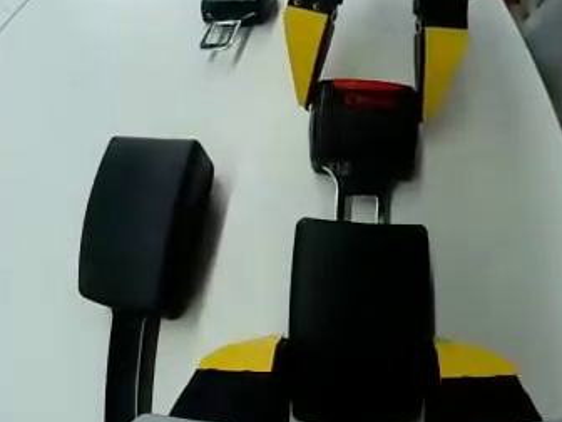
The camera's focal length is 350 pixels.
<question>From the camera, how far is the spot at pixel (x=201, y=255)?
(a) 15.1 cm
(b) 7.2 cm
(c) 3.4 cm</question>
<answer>(a) 15.1 cm</answer>
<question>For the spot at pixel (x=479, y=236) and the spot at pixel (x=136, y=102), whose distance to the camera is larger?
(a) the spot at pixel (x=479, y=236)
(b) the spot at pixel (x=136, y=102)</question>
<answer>(b) the spot at pixel (x=136, y=102)</answer>
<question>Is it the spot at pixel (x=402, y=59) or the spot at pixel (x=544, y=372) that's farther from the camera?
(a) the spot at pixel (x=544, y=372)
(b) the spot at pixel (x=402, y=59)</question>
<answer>(b) the spot at pixel (x=402, y=59)</answer>
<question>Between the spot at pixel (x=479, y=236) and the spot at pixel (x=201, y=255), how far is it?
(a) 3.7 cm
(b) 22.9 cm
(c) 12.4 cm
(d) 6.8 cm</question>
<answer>(c) 12.4 cm</answer>
